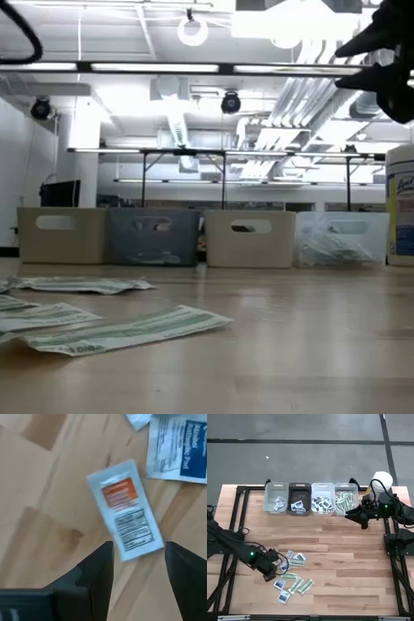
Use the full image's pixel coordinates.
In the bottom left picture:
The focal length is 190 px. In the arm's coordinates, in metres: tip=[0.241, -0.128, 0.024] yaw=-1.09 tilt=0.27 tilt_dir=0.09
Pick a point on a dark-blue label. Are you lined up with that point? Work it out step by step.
Dark-blue label: pixel (187, 447)
Spot straight below the gripper: (133, 540)
Offset right in the picture ≈ 0.037 m
Offset up in the picture ≈ 0.066 m
Picture right, in the arm's axes = (cos(yaw), sin(yaw)) = (cos(-1.09), sin(-1.09)) = (0.462, -0.887)
Picture up, in the arm's axes = (-sin(yaw), cos(yaw)) = (0.887, 0.462)
Move = offset right × picture right + offset up × picture up = 0.037 × (0.462, -0.887) + 0.066 × (0.887, 0.462) = (0.076, -0.002) m
Target = tip + move = (0.241, -0.128) + (0.076, -0.002) = (0.317, -0.130) m
Length of the move = √(0.076² + (-0.002)²) = 0.076 m
Lined up (within 0.02 m)? 0.076 ≥ 0.02, so no
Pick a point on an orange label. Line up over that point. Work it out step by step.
Orange label: pixel (120, 493)
Spot straight below the gripper: (133, 540)
Offset right in the picture ≈ -0.010 m
Offset up in the picture ≈ 0.036 m
Picture right, in the arm's axes = (cos(yaw), sin(yaw)) = (cos(-1.09), sin(-1.09)) = (0.462, -0.887)
Picture up, in the arm's axes = (-sin(yaw), cos(yaw)) = (0.887, 0.462)
Move = offset right × picture right + offset up × picture up = -0.010 × (0.462, -0.887) + 0.036 × (0.887, 0.462) = (0.027, 0.026) m
Target = tip + move = (0.241, -0.128) + (0.027, 0.026) = (0.268, -0.102) m
Length of the move = √(0.027² + 0.026²) = 0.037 m
Lined up before moving (within 0.02 m)? 0.037 ≥ 0.02, so no
